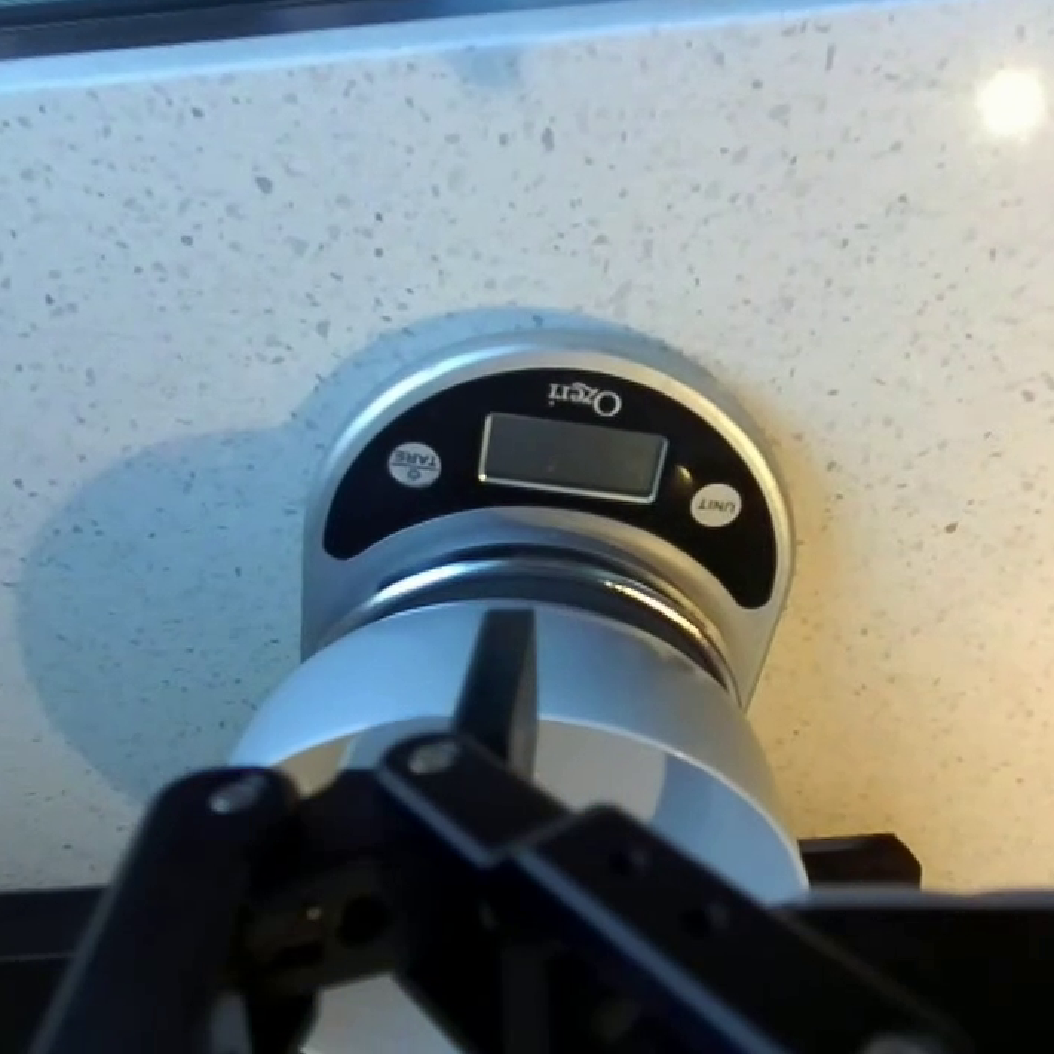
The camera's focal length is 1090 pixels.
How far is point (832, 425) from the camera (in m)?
0.339
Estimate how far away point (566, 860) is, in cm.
9.2
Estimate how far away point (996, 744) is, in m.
0.426
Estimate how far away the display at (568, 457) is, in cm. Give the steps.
Real span: about 5.2 cm
Edges: (484, 446), (661, 470)
Span in the image = sqrt((661 - 484)^2 + (470 - 446)^2) = 179 px
Distance from the camera = focal length * real span / span in the image = 1090 * 5.2 / 179 = 31.7 cm
